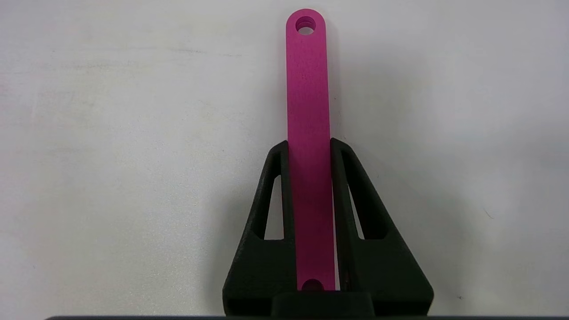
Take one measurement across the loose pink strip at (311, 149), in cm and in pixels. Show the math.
Actual span ≈ 1.7 cm
Edges: (288, 150), (329, 149)
Span in the image = √((329 - 288)² + (150 - 149)²) = 41 px
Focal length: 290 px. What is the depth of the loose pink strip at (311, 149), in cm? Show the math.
Depth = focal length × actual span / span in the image = 290 × 1.7 / 41 = 12.0 cm
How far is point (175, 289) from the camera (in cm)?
11.9
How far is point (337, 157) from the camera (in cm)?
11.0
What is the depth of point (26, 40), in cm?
13.5
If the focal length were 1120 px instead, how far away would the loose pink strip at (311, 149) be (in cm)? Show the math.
Depth = focal length × actual span / span in the image = 1120 × 1.7 / 41 = 46.4 cm
